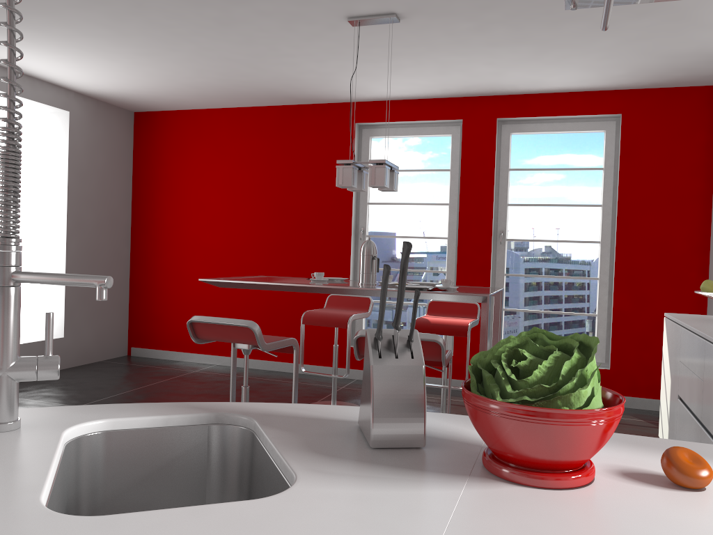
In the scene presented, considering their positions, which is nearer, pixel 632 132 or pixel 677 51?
pixel 677 51

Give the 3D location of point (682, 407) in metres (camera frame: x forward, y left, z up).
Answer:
(3.22, -1.70, -0.73)

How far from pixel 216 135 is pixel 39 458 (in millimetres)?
5705

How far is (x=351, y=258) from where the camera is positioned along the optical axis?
5827mm

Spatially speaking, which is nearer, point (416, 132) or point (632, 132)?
point (632, 132)

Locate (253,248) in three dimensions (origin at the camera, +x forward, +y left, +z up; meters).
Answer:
(6.14, 1.02, 0.19)

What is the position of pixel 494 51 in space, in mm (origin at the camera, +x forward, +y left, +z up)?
(4240, -949, 1480)

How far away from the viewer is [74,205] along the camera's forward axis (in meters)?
5.84

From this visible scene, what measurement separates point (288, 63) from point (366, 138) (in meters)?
1.39

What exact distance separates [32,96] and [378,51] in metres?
3.12

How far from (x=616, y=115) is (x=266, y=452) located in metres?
4.97

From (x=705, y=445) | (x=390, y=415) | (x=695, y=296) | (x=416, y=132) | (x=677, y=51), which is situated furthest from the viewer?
(x=416, y=132)

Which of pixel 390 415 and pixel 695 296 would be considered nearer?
pixel 390 415

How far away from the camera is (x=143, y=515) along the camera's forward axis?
704 mm

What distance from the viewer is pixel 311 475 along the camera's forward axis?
848mm

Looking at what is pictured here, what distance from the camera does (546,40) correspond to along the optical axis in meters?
3.98

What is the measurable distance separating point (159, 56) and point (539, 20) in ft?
8.96

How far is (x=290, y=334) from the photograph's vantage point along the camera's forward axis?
237 inches

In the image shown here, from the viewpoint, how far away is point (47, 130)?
5812 millimetres

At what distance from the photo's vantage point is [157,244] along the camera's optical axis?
256 inches

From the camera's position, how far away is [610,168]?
5186 millimetres

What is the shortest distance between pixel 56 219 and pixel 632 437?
228 inches

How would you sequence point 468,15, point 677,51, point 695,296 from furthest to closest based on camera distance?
point 695,296 > point 677,51 > point 468,15
